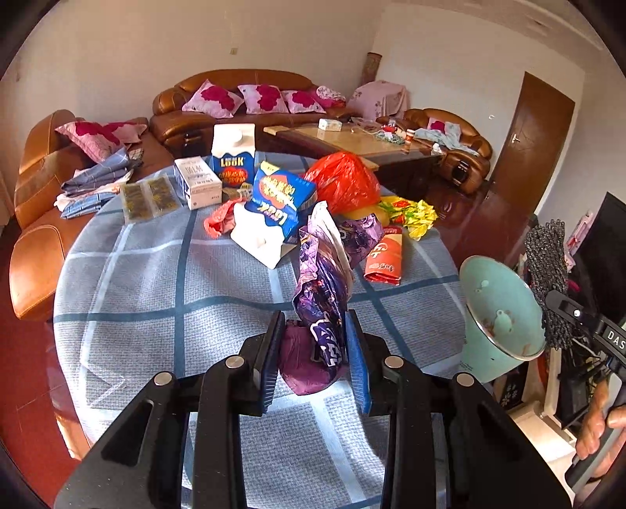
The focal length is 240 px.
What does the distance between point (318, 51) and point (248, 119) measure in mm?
1998

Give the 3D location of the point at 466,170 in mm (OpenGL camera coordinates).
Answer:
(1705, 962, -2174)

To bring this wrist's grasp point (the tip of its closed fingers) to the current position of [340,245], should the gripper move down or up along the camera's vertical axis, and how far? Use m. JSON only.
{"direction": "up", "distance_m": 0.042}

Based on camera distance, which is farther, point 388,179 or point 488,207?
point 488,207

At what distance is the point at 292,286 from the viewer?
259mm

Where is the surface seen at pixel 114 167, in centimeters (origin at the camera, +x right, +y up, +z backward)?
(-86.6, 39.1, -72.8)

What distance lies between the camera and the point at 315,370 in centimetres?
10.3

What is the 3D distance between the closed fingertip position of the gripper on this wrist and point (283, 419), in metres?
0.089

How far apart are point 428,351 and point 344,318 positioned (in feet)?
0.478

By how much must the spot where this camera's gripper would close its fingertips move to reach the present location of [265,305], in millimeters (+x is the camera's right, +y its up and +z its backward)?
(-48, -13, -107)

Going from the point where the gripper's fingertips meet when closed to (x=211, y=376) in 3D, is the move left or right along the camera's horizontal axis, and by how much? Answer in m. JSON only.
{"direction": "left", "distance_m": 0.033}

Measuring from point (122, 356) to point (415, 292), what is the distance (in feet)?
1.043

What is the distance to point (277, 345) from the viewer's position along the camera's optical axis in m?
0.098

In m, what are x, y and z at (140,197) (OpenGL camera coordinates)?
(-0.295, 0.103, -0.326)

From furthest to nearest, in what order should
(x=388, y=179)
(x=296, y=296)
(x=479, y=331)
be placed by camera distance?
(x=388, y=179) → (x=479, y=331) → (x=296, y=296)

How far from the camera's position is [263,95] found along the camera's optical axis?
6.577ft

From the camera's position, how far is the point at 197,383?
0.229ft

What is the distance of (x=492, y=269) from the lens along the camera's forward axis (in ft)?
1.254

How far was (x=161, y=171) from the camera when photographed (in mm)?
403

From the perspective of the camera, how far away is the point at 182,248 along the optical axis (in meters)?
0.269

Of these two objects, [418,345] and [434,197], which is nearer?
[418,345]

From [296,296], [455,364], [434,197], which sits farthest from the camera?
[434,197]

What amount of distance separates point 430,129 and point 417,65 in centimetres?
150.2

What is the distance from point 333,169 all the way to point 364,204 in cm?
6.4

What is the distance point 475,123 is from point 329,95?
2223 mm

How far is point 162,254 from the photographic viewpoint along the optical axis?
256 mm
